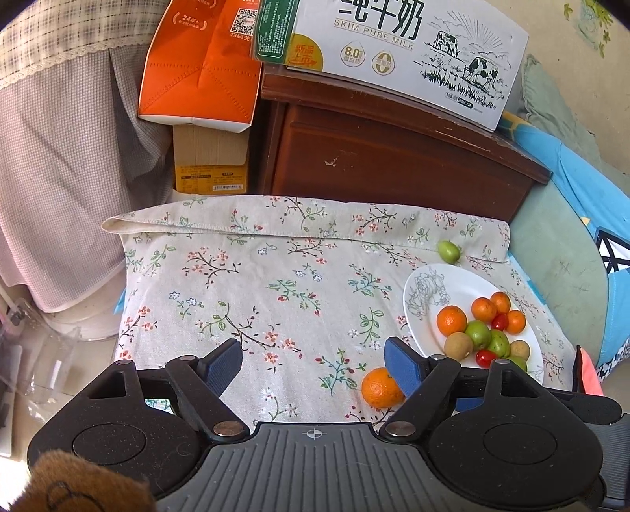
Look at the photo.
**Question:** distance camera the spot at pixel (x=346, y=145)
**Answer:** 0.325 meters

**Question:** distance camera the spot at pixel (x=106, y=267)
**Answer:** 0.411 meters

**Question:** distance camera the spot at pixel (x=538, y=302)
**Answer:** 0.386 meters

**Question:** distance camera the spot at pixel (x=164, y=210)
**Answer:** 0.296 meters

